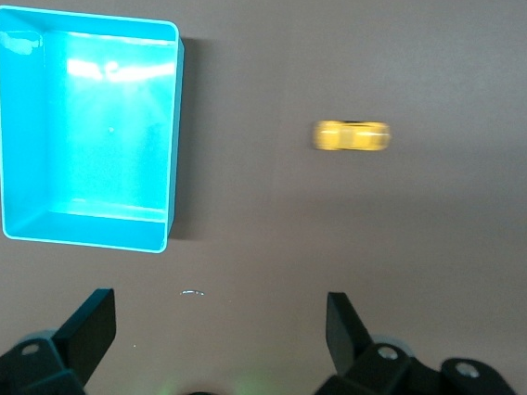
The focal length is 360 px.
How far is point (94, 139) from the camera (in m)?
0.591
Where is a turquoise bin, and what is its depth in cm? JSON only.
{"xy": [89, 83], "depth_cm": 57.4}
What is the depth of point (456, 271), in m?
0.638
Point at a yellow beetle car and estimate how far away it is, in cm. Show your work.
Location: (332, 134)
Endpoints: (313, 135), (390, 136)
Size in the image = √((390 - 313)² + (136 - 135)²) = 77 px
Real size ≈ 12.7 cm
Depth = focal length × real size / size in the image = 360 × 12.7 / 77 = 59.4 cm
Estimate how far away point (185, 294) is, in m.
0.647
